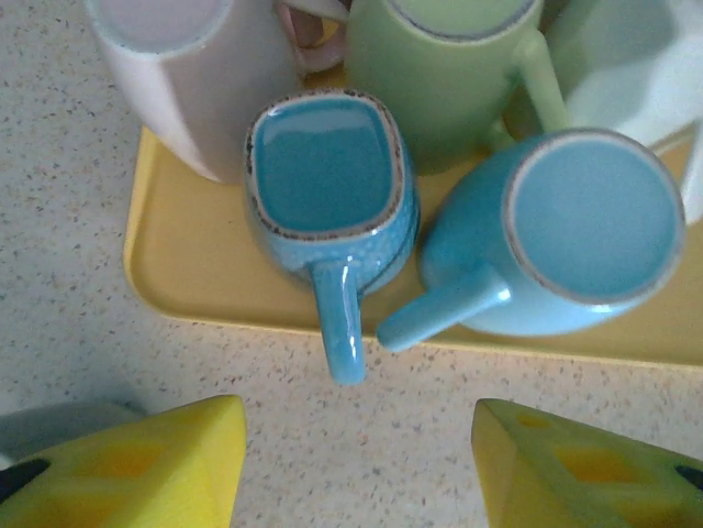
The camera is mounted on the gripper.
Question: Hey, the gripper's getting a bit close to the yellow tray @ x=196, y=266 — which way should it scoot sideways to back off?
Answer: right

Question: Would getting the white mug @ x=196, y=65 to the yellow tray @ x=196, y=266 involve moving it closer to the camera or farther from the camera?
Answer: farther

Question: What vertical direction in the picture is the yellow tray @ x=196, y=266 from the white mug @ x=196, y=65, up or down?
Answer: down

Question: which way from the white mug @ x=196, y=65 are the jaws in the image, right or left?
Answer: right

